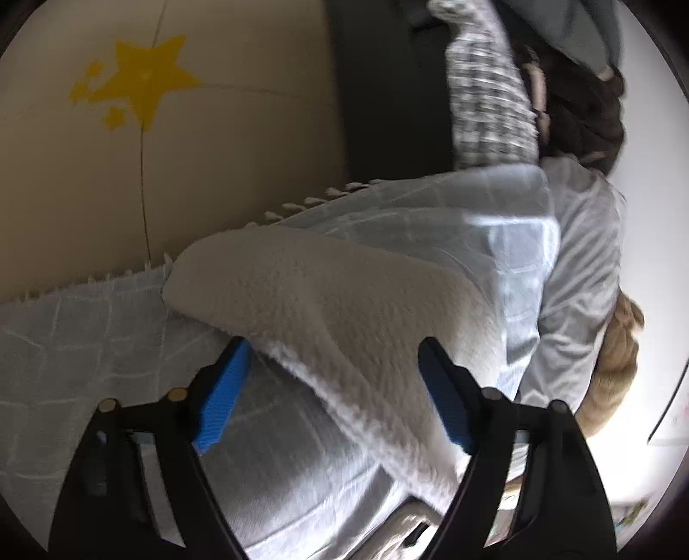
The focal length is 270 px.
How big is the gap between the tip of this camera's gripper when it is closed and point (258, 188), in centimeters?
36.3

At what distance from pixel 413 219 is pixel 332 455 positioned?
0.23 meters

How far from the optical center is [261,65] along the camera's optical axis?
14.61 inches

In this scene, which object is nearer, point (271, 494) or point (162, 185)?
point (271, 494)

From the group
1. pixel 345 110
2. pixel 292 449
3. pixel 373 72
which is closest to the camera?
pixel 292 449

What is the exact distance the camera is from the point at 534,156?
10.53 inches

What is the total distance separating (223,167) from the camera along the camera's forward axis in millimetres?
370

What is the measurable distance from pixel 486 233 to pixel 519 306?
12.3 cm

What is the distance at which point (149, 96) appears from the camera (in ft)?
0.84

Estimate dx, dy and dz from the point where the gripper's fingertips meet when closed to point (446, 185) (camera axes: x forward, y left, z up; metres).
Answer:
(0.144, -0.131, 0.138)

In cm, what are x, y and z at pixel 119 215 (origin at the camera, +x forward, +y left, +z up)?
(26.8, 29.2, 8.1)

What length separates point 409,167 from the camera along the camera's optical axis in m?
0.40

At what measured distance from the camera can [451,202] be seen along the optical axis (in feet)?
0.88

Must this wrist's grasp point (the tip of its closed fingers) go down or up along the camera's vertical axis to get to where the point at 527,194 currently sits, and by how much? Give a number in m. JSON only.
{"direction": "up", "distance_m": 0.139}

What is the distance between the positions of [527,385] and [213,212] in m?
0.70

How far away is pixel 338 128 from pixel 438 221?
38.4 cm

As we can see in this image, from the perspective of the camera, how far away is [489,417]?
0.198 feet

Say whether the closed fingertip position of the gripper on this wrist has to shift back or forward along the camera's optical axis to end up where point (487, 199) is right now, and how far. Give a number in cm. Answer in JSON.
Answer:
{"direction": "forward", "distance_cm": 13.3}

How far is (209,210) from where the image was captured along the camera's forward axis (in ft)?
1.20

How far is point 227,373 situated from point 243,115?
1.428ft

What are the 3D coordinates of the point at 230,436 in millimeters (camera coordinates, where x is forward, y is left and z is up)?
(89, 43, -67)

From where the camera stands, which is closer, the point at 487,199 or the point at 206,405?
the point at 206,405

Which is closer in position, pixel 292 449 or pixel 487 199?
pixel 292 449

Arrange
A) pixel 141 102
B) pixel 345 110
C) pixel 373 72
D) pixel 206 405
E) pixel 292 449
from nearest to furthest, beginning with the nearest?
1. pixel 206 405
2. pixel 292 449
3. pixel 141 102
4. pixel 373 72
5. pixel 345 110

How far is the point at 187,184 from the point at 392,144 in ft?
1.13

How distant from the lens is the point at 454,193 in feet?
0.89

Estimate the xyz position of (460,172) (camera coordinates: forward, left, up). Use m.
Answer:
(0.277, -0.153, 0.124)
